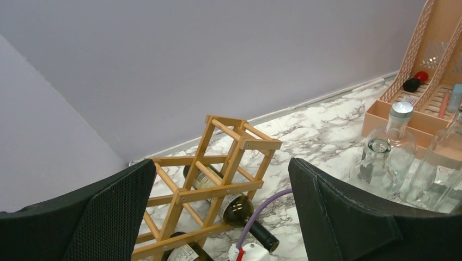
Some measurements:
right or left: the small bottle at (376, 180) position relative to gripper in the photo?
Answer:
Right.
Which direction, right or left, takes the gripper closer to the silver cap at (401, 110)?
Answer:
Right.
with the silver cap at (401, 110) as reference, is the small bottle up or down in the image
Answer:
Down.
